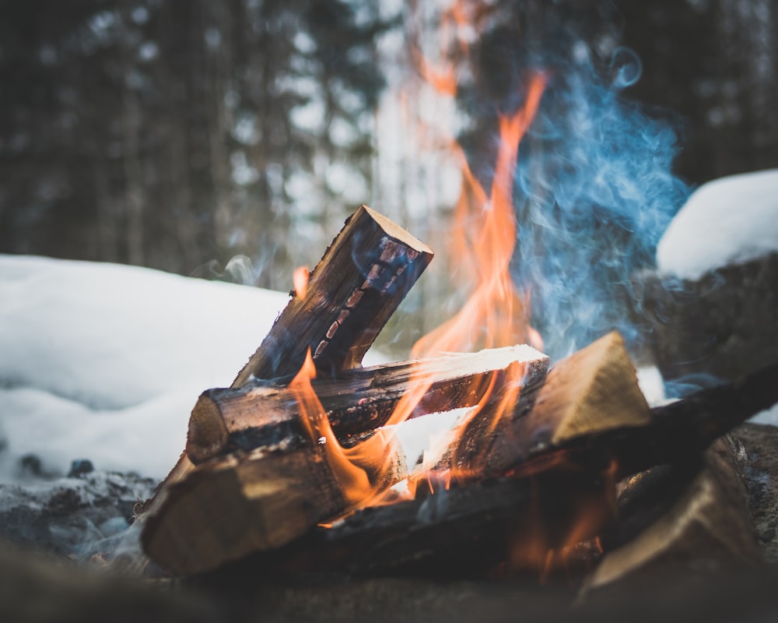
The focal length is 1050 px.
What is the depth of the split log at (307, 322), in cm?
95.9
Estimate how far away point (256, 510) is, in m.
0.836
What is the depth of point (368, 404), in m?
0.950
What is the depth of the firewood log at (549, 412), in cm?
87.8
